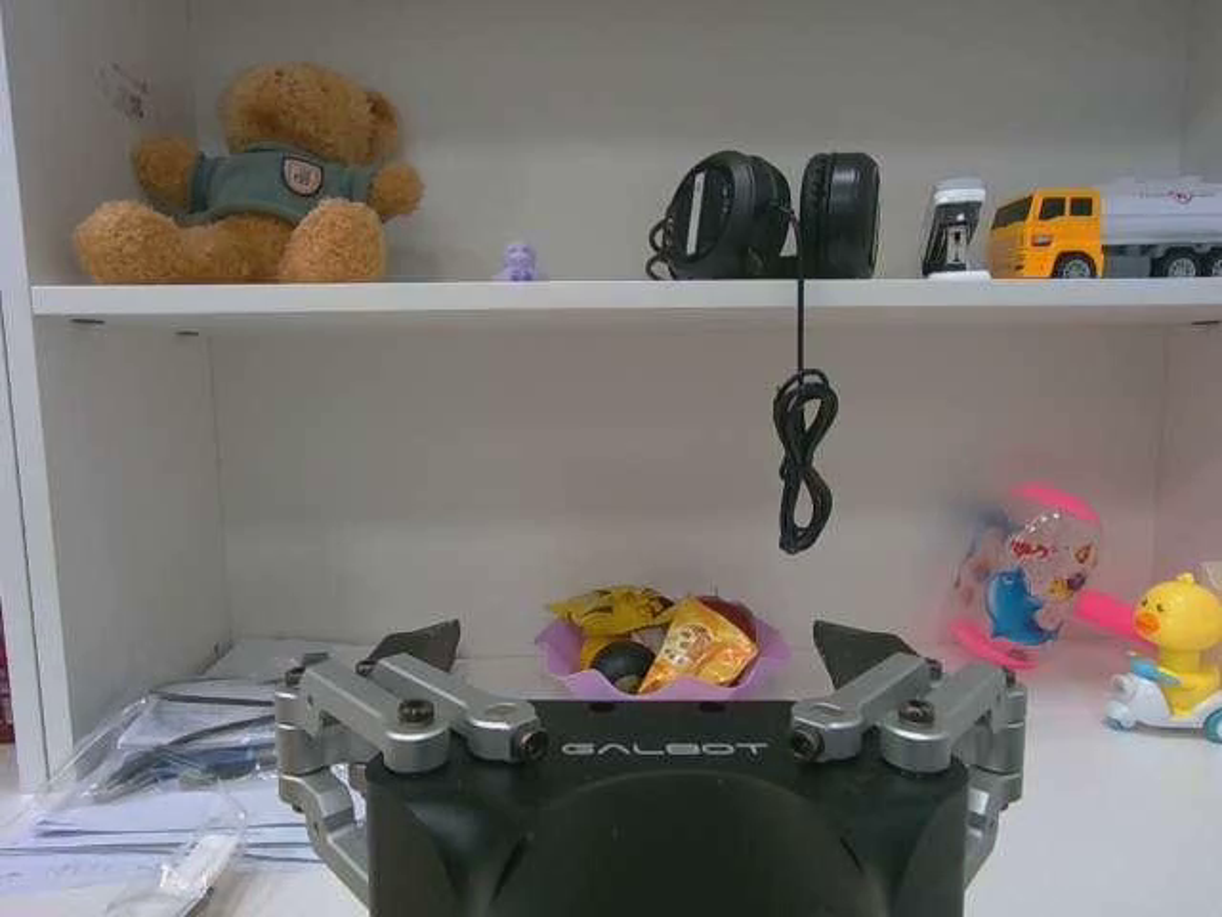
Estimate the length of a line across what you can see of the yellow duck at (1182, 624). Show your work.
Actual size ≈ 8.8 cm
Edge pixels: (1165, 583), (1212, 694)
Size in the image = √((1212 − 1165)² + (694 − 583)²) = 121 px
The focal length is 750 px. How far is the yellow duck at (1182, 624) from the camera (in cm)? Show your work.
Distance = focal length × actual size / size in the image = 750 × 8.8 / 121 = 54.5 cm
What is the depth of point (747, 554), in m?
0.760
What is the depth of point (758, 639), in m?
0.672
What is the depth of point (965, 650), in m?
0.750
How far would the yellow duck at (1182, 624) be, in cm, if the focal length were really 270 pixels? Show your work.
Distance = focal length × actual size / size in the image = 270 × 8.8 / 121 = 19.6 cm
